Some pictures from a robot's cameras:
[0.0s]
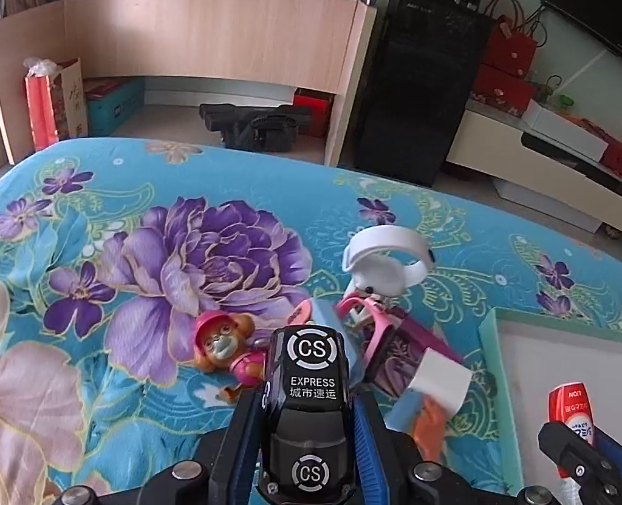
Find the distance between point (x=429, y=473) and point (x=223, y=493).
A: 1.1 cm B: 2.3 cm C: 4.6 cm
C
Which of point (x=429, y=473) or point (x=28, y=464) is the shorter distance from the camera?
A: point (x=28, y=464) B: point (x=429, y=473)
B
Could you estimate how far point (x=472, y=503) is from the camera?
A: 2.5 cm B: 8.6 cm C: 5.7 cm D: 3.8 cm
C
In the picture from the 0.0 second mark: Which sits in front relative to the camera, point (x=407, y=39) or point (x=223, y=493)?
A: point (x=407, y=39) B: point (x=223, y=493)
B
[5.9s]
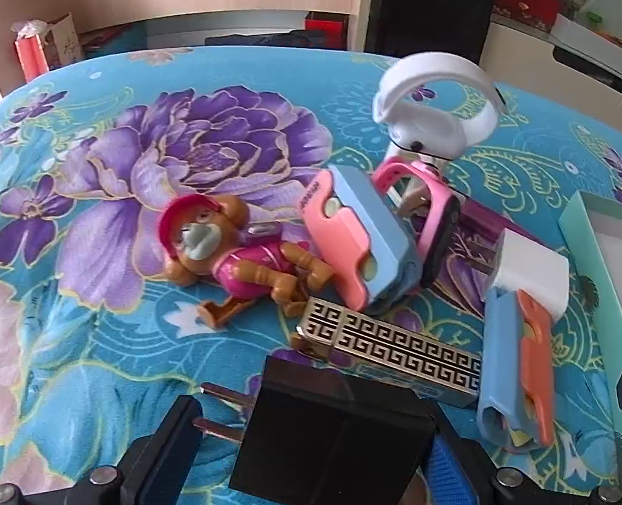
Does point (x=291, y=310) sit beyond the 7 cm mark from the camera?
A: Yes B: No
A
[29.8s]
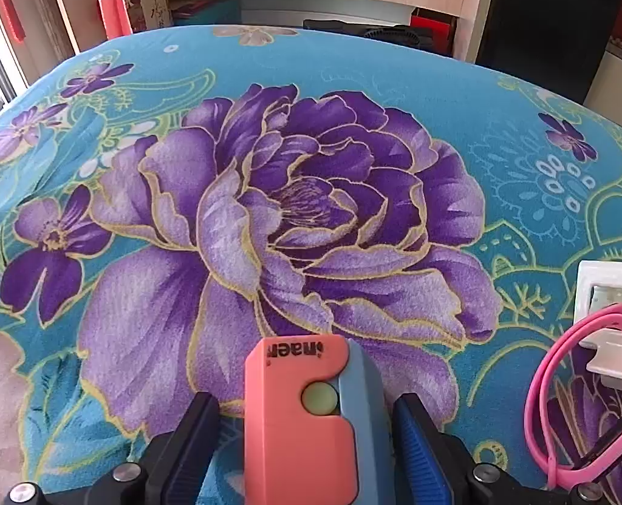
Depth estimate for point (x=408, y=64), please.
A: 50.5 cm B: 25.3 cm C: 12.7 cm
B
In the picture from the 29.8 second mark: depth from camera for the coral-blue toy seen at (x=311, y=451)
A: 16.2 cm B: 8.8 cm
B
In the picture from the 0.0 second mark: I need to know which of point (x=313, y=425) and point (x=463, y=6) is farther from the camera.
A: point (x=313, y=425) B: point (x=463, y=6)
B
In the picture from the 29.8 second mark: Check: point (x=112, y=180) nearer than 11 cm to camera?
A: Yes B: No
B
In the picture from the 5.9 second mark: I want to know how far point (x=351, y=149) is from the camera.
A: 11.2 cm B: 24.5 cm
B
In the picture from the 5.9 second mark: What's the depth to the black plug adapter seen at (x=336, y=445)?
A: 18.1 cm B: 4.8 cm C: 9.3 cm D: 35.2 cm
C
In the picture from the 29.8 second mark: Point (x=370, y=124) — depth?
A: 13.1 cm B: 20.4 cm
B
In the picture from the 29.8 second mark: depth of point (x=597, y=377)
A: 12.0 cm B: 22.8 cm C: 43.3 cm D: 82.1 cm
A
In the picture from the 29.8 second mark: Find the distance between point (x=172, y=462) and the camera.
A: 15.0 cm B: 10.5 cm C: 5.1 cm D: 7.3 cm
D
